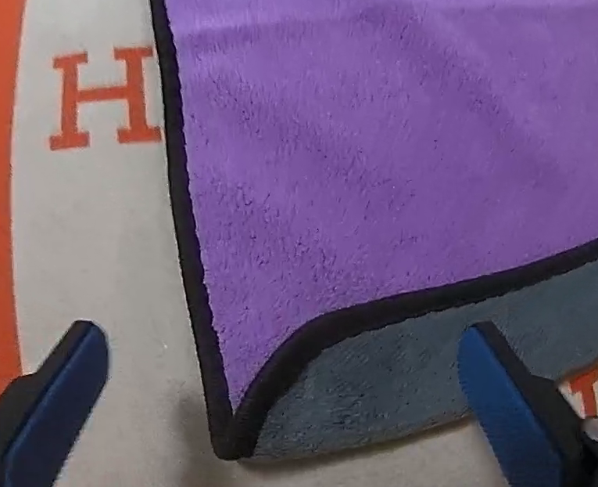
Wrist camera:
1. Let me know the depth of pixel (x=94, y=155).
16.7 centimeters.
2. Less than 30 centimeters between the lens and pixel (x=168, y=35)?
Yep.
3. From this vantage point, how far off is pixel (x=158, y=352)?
15.3 centimeters.
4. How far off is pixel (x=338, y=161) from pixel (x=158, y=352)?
9.1 centimeters.
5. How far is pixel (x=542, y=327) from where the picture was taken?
15.2 centimeters.
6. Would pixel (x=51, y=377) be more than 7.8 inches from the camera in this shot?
Nope.
